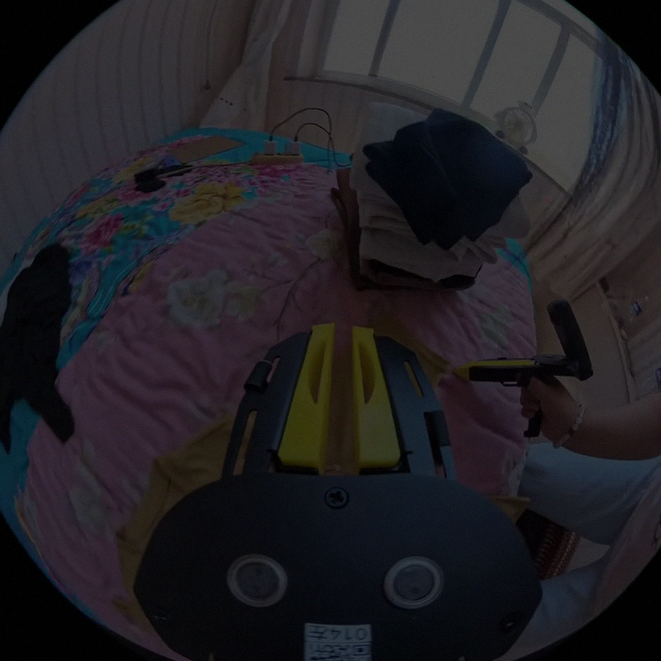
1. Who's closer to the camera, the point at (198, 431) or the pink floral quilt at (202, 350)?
point at (198, 431)
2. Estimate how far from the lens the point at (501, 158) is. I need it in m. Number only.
0.230
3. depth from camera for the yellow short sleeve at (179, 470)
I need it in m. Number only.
0.227
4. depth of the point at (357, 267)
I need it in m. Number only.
0.455
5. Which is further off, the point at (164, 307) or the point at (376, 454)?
point at (164, 307)
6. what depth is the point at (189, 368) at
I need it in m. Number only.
0.302
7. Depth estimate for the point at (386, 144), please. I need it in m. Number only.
0.219
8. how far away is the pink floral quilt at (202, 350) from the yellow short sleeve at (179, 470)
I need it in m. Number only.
0.184
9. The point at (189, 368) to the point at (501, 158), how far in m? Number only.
0.621
